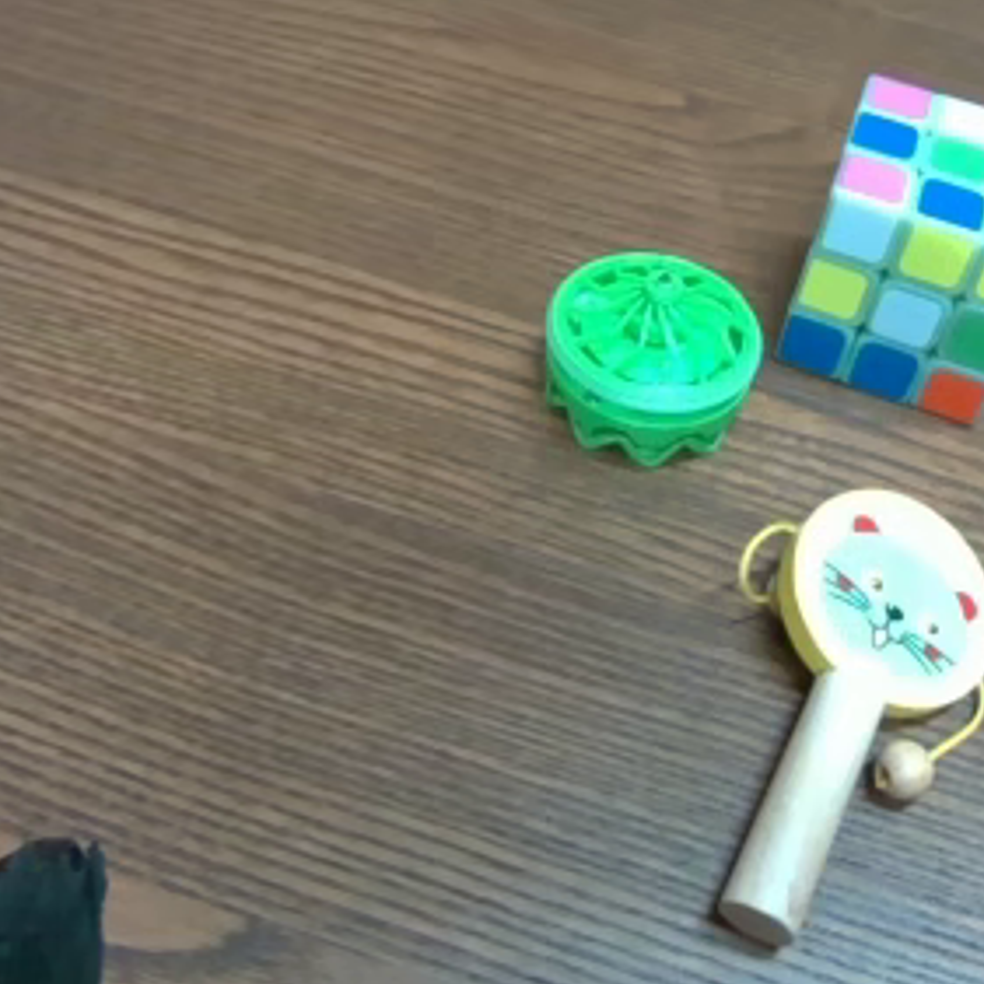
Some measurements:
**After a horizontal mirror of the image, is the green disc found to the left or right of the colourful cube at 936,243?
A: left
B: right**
B: right

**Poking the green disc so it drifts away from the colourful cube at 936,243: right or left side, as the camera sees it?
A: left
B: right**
B: right

